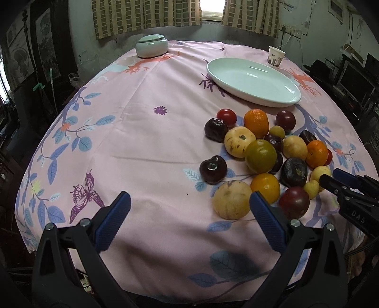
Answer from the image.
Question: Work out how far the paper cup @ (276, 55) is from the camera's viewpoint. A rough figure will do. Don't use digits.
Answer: four hundred eight millimetres

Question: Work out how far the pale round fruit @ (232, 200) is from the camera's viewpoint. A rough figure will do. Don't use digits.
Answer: one hundred twenty-six millimetres

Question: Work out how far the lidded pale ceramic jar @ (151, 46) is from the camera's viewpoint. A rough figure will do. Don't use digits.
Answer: four hundred forty-seven millimetres

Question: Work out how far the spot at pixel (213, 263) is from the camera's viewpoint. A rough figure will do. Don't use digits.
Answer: one hundred five millimetres

